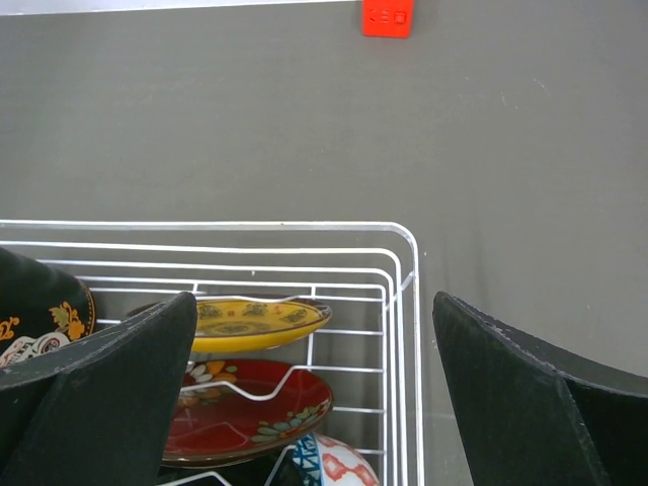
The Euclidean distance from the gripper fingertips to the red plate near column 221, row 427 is 5.3 inches.
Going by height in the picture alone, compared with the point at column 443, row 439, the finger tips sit higher.
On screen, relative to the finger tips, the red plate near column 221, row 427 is lower.
